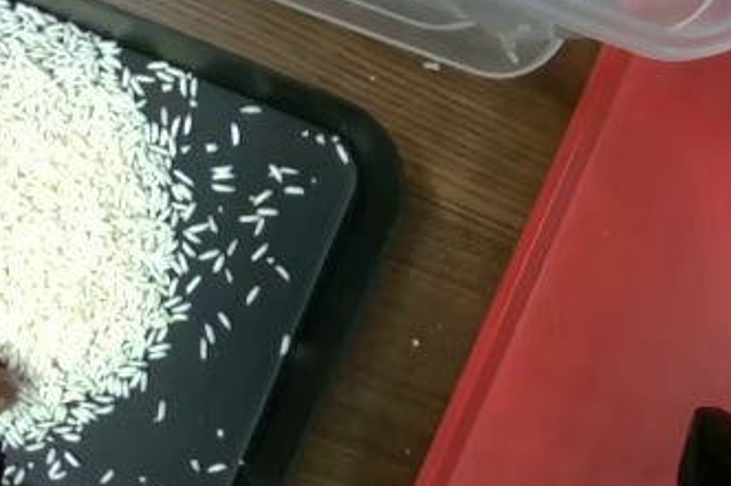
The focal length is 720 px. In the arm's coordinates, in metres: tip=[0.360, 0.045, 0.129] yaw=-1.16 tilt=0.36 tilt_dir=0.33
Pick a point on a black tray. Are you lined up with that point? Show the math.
Black tray: at (293, 157)
Where the gripper would land: (324, 258)
Gap right in the picture ≈ -0.010 m
Gap up in the picture ≈ 0.033 m
Picture right, in the arm's axes = (cos(yaw), sin(yaw)) = (cos(-1.16), sin(-1.16)) = (0.399, -0.917)
Picture up, in the arm's axes = (-sin(yaw), cos(yaw)) = (0.917, 0.399)
Move = gap right × picture right + gap up × picture up = -0.010 × (0.399, -0.917) + 0.033 × (0.917, 0.399) = (0.026, 0.022) m
Goal = tip + move = (0.360, 0.045) + (0.026, 0.022) = (0.386, 0.067) m
Distance to move = √(0.026² + 0.022²) = 0.034 m
Lined up (within 0.02 m)? 0.034 ≥ 0.02, so no
